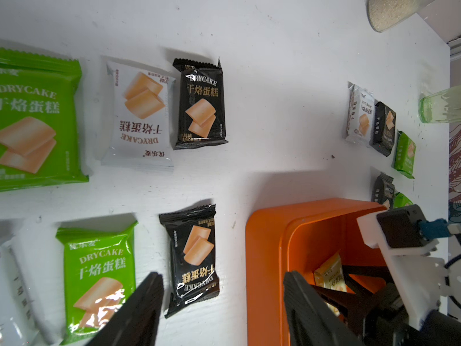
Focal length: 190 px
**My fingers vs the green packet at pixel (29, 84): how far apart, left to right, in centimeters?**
Approximately 12.4 cm left.

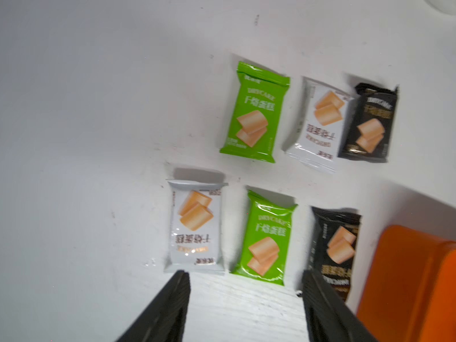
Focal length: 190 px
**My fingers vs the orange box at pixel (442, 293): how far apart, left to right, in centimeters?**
Approximately 21.8 cm right.

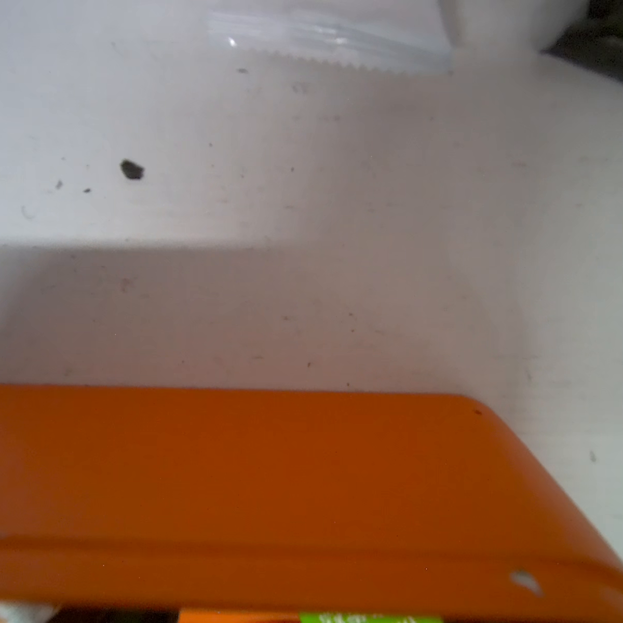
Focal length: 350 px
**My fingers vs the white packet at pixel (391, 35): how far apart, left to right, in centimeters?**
Approximately 1.9 cm right.

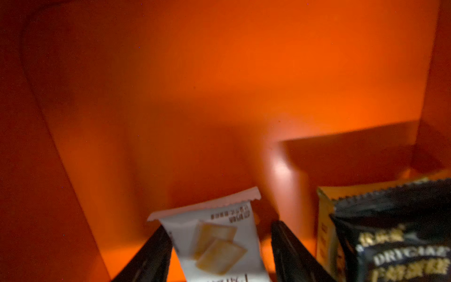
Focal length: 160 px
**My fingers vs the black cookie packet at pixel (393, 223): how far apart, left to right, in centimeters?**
Approximately 6.6 cm right.

